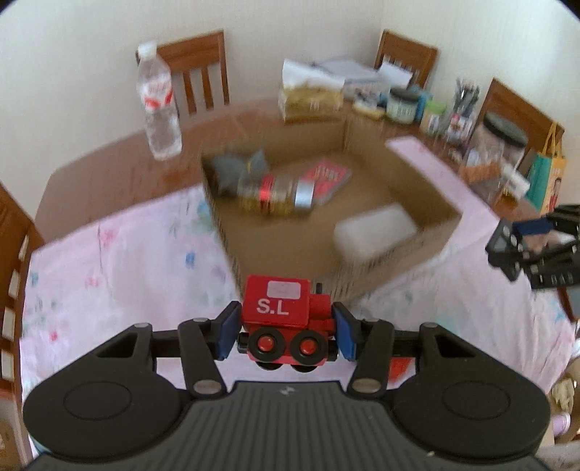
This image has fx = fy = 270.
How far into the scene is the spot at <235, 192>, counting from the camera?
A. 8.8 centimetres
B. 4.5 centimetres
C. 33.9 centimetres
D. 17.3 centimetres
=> C
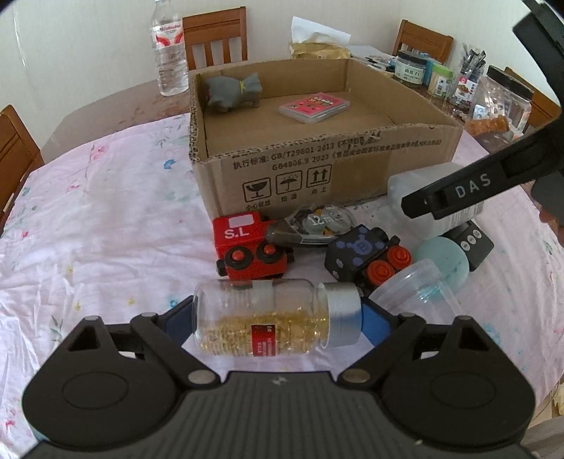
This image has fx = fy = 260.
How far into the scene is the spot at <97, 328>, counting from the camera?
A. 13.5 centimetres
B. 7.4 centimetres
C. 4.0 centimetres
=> B
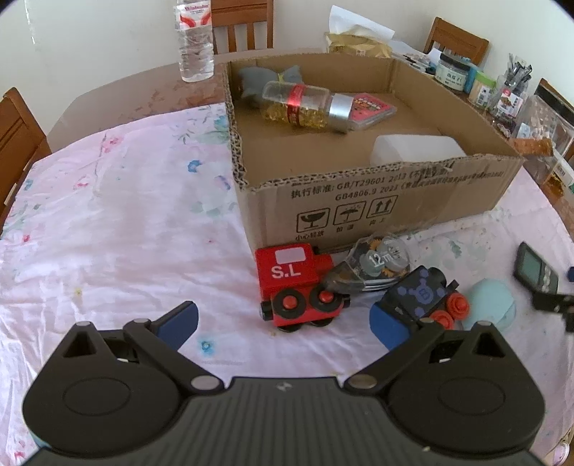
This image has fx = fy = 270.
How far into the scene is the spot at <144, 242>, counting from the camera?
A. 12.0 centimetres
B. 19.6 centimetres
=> B
